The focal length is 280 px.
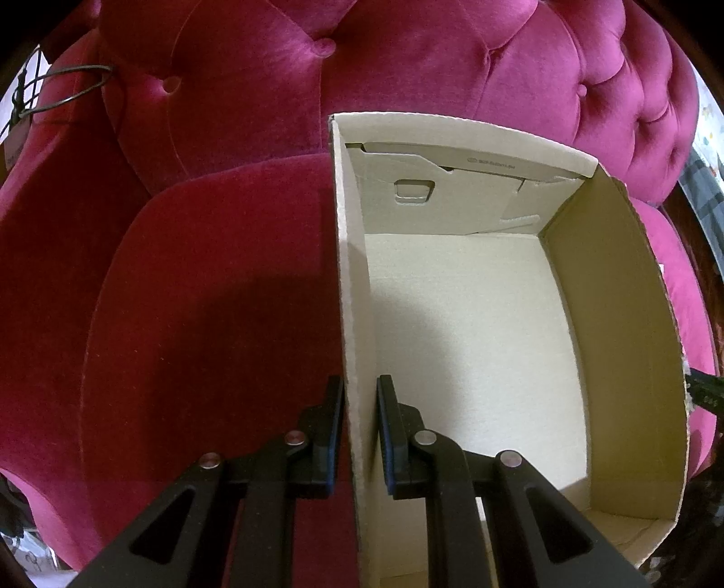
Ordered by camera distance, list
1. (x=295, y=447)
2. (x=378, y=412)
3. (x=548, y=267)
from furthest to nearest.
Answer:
1. (x=548, y=267)
2. (x=378, y=412)
3. (x=295, y=447)

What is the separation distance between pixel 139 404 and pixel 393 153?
270 millimetres

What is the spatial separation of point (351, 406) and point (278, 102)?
311 millimetres

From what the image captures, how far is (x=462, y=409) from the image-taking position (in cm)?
17.9

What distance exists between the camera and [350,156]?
154 mm

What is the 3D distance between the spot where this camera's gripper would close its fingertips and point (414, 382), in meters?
0.071

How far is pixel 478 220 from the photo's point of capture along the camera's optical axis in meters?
0.215

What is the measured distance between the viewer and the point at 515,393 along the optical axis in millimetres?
182

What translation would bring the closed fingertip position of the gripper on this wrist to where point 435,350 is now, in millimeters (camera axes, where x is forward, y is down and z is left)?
(65, -8, -58)

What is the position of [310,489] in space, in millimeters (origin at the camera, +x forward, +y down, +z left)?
(65, 48, 12)

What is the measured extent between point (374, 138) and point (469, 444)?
0.686 ft

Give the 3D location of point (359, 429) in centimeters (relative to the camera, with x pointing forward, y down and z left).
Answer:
(7.5, 3.3, -0.1)

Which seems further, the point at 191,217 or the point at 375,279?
the point at 191,217

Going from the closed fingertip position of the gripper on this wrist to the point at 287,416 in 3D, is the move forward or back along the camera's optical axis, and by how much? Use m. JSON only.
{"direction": "forward", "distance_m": 0.044}

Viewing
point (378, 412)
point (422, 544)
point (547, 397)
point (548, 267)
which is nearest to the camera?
point (378, 412)

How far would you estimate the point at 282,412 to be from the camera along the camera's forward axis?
0.175 meters

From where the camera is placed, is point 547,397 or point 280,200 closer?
point 547,397

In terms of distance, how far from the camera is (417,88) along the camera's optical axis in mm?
226

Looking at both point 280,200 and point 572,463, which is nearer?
point 572,463

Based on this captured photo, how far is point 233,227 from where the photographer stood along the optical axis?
0.245 meters

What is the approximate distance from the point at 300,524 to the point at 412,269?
20.7cm

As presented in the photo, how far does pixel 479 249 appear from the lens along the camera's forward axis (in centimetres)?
22.8

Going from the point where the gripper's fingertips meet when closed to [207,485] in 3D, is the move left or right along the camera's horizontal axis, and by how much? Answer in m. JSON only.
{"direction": "left", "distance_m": 0.038}

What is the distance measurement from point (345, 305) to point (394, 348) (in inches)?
4.54

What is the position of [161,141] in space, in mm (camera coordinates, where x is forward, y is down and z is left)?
(236, -213, 241)

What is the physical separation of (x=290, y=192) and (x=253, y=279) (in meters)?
0.108

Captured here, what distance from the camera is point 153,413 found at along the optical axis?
17.0cm
